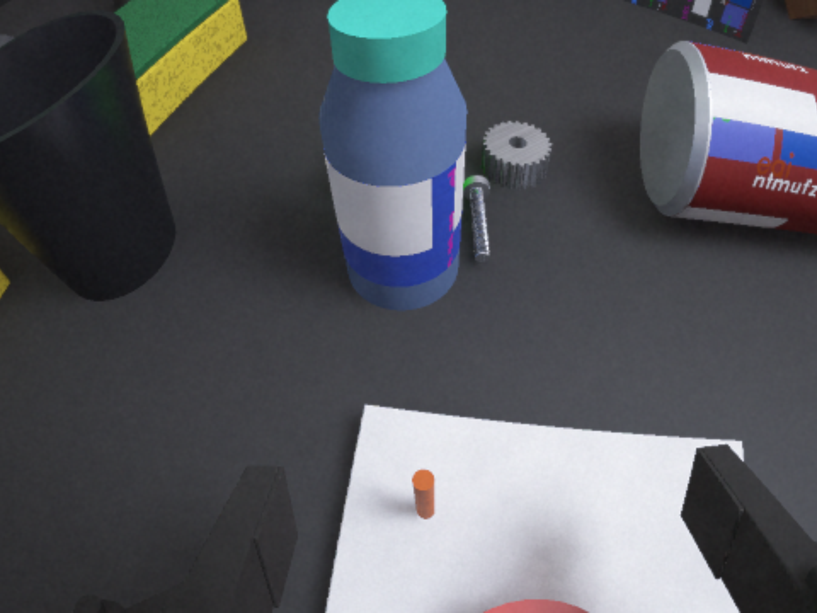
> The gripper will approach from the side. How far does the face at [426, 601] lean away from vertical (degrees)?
90
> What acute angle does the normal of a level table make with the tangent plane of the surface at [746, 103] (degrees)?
58
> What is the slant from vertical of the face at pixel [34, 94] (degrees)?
8
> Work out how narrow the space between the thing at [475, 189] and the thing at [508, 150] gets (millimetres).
7
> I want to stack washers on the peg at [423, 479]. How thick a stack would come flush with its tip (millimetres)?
33
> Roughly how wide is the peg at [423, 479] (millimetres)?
5
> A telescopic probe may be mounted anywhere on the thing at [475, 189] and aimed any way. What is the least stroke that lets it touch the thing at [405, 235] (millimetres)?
6
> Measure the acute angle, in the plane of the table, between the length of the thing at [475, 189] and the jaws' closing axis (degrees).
90
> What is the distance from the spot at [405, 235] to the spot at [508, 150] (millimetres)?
86
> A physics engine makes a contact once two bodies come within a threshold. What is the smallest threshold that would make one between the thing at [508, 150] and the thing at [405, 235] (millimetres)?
37
